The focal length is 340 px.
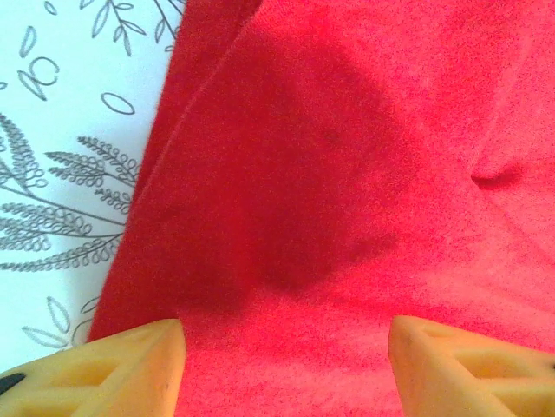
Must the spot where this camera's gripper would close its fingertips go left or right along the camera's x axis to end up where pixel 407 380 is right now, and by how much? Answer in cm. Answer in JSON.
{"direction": "right", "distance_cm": 2.9}

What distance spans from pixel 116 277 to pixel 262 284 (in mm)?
41

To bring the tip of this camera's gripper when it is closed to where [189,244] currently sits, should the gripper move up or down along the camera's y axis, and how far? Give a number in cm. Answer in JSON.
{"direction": "up", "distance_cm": 2.5}

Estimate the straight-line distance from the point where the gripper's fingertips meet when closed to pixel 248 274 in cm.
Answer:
2.0

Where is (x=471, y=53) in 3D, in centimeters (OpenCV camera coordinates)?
(6.2, -5.0, 10.8)

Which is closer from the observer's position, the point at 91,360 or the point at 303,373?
the point at 91,360

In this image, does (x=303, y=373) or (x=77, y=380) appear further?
(x=303, y=373)

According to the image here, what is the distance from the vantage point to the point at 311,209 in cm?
10.2

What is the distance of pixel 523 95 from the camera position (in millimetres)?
117

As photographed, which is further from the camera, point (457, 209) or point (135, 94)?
point (457, 209)

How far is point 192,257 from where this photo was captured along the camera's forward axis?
0.10m

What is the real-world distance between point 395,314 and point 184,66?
102mm

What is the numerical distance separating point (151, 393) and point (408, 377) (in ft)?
0.20

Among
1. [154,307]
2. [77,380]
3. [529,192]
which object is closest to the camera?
[77,380]

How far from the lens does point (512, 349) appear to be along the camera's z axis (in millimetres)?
70

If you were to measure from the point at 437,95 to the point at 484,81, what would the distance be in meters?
0.02

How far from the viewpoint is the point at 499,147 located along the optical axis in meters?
0.12

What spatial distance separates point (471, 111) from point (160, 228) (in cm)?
10.5

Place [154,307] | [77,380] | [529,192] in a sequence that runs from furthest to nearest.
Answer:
[529,192]
[154,307]
[77,380]

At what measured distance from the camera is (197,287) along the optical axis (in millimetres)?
96

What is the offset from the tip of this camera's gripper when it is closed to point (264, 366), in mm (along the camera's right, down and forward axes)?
(-7, 15, 12)

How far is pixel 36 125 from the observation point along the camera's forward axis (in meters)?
0.08

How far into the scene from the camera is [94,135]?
83mm

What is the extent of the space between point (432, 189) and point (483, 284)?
4.8 centimetres

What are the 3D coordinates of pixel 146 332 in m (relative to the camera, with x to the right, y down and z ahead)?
(-0.033, 0.030, 0.082)

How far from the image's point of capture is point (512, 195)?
0.408ft

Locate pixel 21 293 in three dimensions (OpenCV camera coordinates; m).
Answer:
(-0.064, 0.021, 0.082)
